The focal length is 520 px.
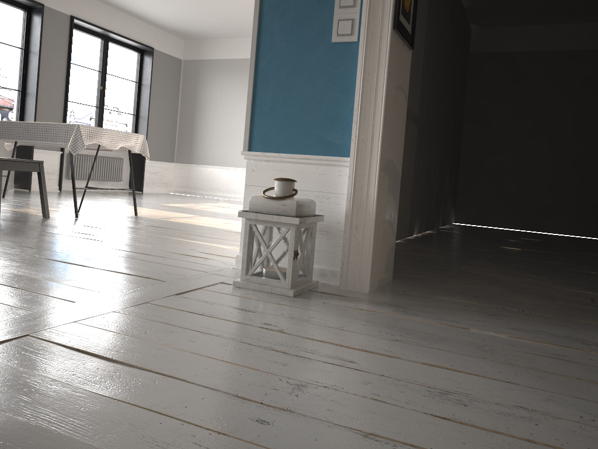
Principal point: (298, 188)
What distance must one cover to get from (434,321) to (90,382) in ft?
3.97

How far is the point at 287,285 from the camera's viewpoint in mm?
2127

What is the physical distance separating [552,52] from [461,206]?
8.43 ft

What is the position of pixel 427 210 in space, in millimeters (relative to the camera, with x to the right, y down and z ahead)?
(1438, 236, 5797)

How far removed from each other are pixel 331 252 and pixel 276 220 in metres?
0.40

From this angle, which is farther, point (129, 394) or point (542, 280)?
point (542, 280)

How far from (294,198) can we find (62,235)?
1805 mm

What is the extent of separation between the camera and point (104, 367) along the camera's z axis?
1229 mm

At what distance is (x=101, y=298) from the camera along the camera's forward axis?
6.00ft

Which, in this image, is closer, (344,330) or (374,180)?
(344,330)

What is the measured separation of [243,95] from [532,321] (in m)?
8.12

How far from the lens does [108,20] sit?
329 inches

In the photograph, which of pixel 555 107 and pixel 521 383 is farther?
pixel 555 107

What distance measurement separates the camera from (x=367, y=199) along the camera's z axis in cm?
230

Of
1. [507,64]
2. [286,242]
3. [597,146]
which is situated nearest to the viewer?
[286,242]

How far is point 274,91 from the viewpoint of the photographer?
8.32ft

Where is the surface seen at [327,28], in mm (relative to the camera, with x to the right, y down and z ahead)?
(133, -754, 2425)

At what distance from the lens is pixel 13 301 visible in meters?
1.70

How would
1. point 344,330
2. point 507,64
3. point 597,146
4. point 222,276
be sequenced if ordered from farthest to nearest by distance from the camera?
point 507,64 > point 597,146 > point 222,276 > point 344,330

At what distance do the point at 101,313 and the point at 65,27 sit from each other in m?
7.16

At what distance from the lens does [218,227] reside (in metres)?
4.49

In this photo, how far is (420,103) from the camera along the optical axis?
5022mm

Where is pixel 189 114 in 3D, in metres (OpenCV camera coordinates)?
(-2.13, -1.44, 10.06)
